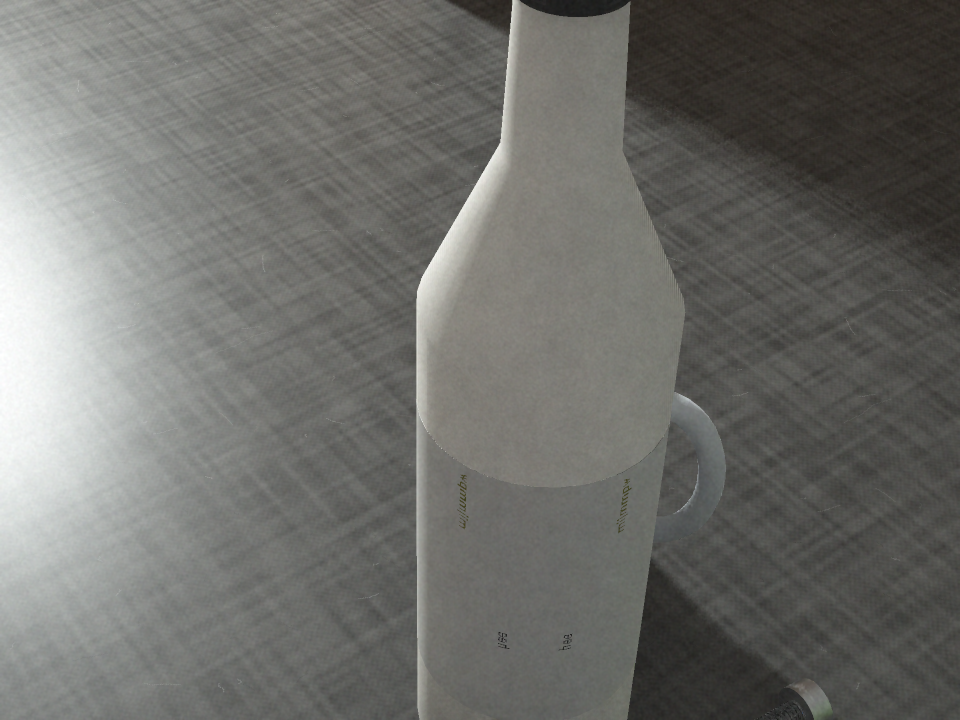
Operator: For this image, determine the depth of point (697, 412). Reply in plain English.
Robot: Close to 550 mm.
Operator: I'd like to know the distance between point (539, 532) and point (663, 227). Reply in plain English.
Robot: About 362 mm.
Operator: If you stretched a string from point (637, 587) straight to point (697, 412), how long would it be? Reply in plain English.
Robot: It's about 82 mm.
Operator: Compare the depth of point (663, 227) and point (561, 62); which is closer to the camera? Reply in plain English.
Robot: It looks like point (561, 62) is nearer.
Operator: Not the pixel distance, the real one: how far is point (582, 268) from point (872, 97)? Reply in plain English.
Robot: Looks like 532 mm.
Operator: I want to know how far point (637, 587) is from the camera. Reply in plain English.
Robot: Close to 493 mm.
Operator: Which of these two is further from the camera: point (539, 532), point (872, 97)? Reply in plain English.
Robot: Point (872, 97) is farther.
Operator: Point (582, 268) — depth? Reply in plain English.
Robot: Looks like 405 mm.
